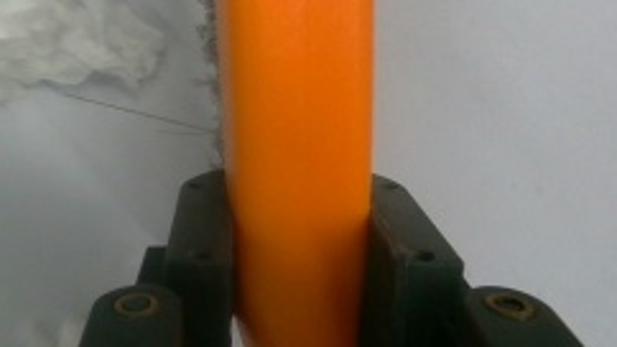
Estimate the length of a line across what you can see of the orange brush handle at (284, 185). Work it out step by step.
Physical size ≈ 2.2 cm
Endpoints: (231, 186), (369, 185)
Apparent size = √((369 - 231)² + (186 - 185)²) = 138 px
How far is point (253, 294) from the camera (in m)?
0.09
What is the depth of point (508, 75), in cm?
18.4
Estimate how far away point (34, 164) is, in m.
0.16
